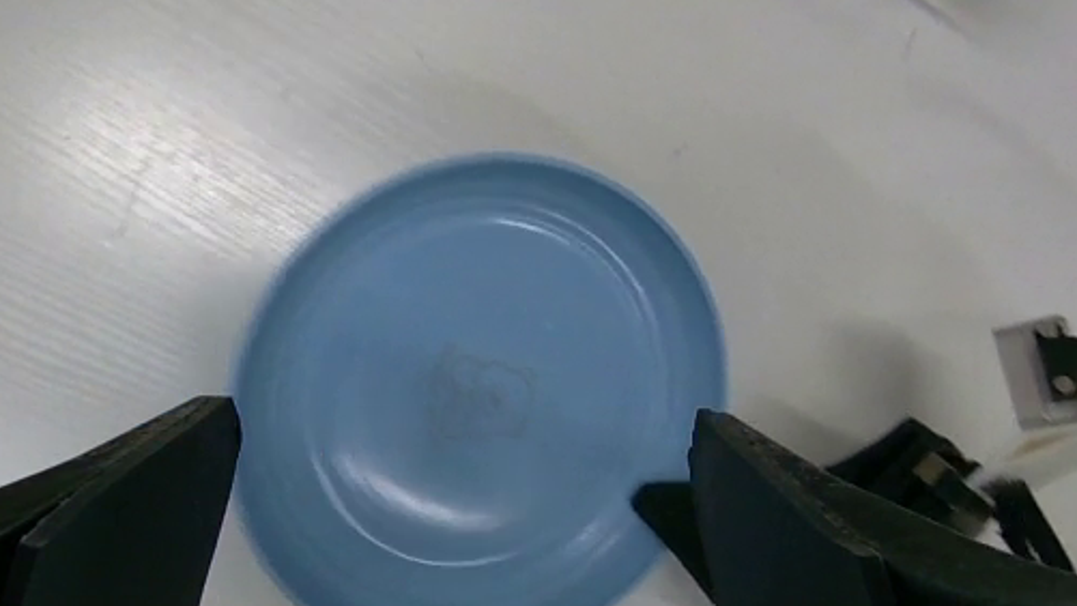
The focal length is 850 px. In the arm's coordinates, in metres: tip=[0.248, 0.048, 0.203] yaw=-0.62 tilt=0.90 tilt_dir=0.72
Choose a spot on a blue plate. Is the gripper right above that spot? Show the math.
Blue plate: at (484, 353)
Where the gripper would land: (346, 360)
Gap right in the image ≈ 0.056 m
Gap up in the image ≈ 0.002 m
Image right, in the arm's axes = (cos(yaw), sin(yaw)) = (cos(-0.62), sin(-0.62)) = (0.814, -0.581)
Image up, in the arm's axes = (-sin(yaw), cos(yaw)) = (0.581, 0.814)
Move = gap right * image right + gap up * image up = 0.056 * (0.814, -0.581) + 0.002 * (0.581, 0.814) = (0.047, -0.031) m
Goal = tip + move = (0.248, 0.048) + (0.047, -0.031) = (0.295, 0.017) m
Distance to move = sqrt(0.047^2 + (-0.031)^2) = 0.056 m
Lined up (within 0.02 m)? 0.056 >= 0.02, so no
